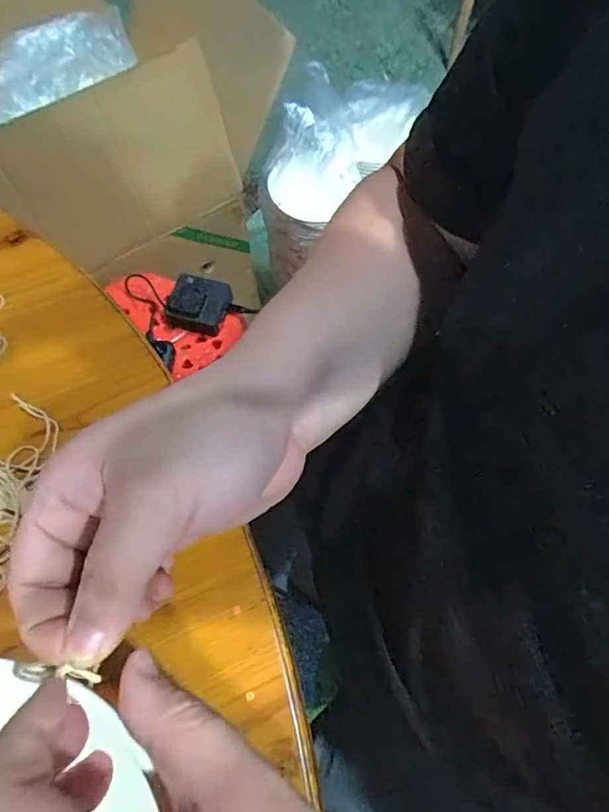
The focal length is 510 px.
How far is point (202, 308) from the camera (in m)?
0.691
